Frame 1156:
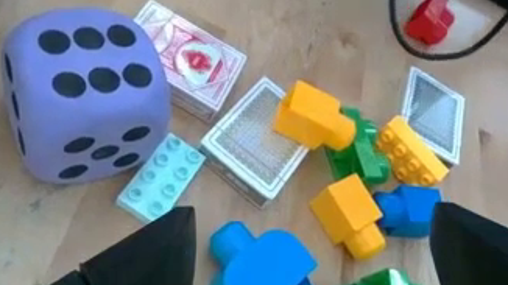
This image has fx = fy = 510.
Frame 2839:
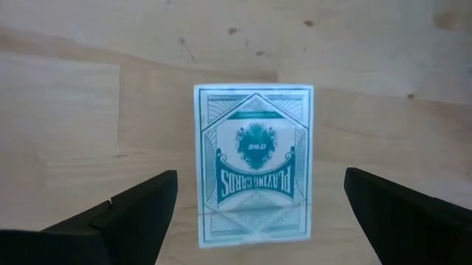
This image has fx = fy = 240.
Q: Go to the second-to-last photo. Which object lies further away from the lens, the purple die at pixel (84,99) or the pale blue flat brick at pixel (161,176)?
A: pale blue flat brick
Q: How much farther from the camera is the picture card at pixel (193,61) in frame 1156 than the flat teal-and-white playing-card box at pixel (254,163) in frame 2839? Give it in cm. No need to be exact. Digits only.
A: 26
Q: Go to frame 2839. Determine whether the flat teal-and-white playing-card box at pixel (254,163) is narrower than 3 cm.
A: No.
